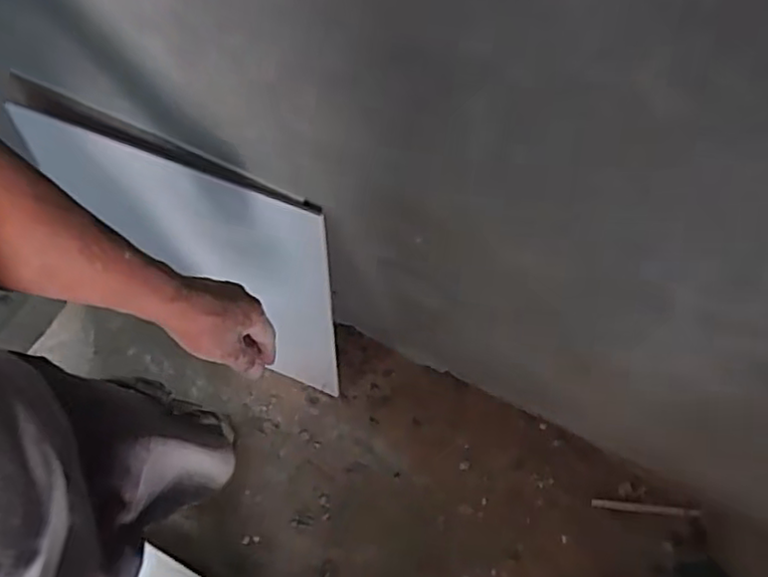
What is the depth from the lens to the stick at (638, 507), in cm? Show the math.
Edge pixels: (590, 503), (700, 514)
Physical span across the view ≈ 17.9 cm
Span in pixels = √((700 - 590)² + (514 - 503)²) = 111 px
Focal length ≈ 660 px
Distance from the camera = focal length · physical span / span in pixels = 660 · 17.9 / 111 = 106.4 cm
